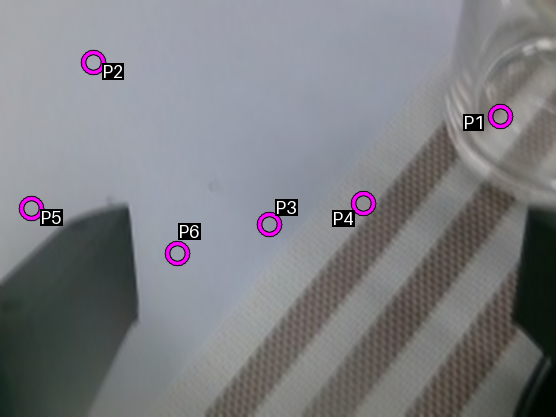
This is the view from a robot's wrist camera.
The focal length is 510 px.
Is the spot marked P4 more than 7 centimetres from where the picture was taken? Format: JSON {"value": true}
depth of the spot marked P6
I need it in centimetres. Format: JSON {"value_cm": 18}
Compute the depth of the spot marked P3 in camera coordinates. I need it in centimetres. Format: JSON {"value_cm": 18}
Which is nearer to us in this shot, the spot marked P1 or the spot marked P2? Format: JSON {"value": "spot marked P1"}
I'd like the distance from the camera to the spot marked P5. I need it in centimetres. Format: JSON {"value_cm": 19}
